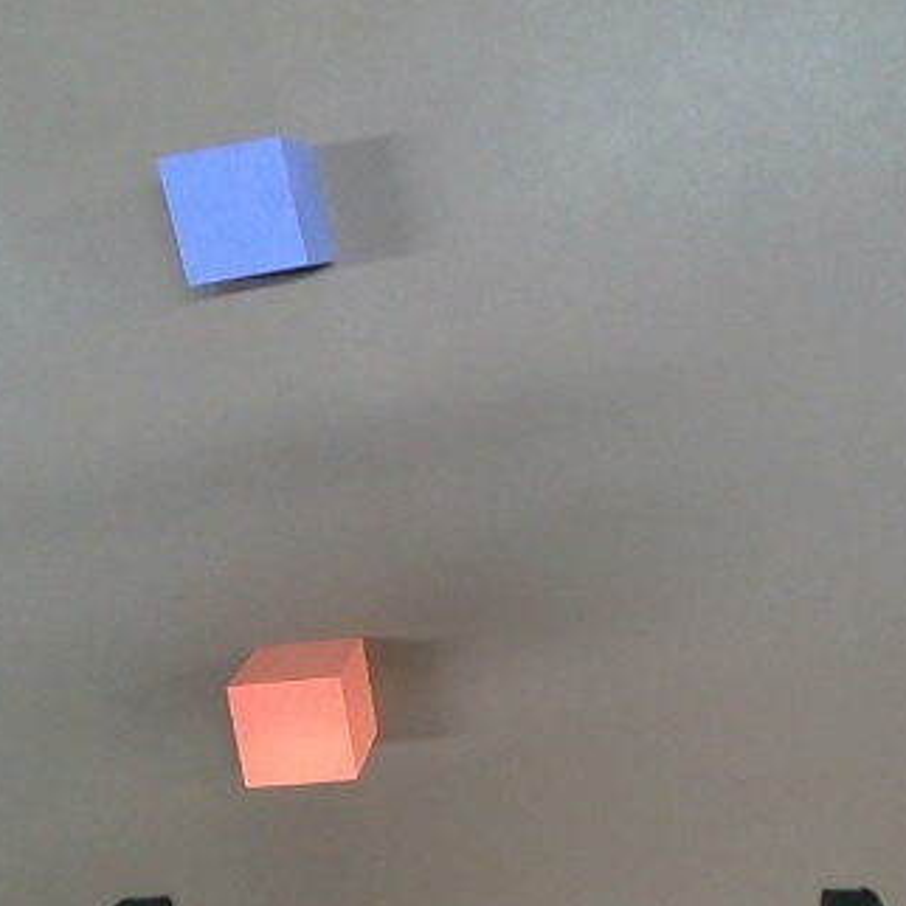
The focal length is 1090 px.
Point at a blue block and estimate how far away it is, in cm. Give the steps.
Location: (249, 212)
Opposite edges: (171, 223), (321, 197)
Span in pixels = √((321 − 171)² + (223 − 197)²) = 152 px
Physical span ≈ 7.3 cm
Distance from the camera = focal length × physical span ÷ span in pixels = 1090 × 7.3 ÷ 152 = 52.3 cm
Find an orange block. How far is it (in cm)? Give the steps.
Location: (299, 699)
Opposite edges: (297, 646), (308, 783)
Span in pixels = √((308 − 297)² + (783 − 646)²) = 137 px
Physical span ≈ 7.7 cm
Distance from the camera = focal length × physical span ÷ span in pixels = 1090 × 7.7 ÷ 137 = 61.3 cm
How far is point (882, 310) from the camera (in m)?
0.575
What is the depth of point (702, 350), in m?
0.583
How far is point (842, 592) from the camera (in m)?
0.616
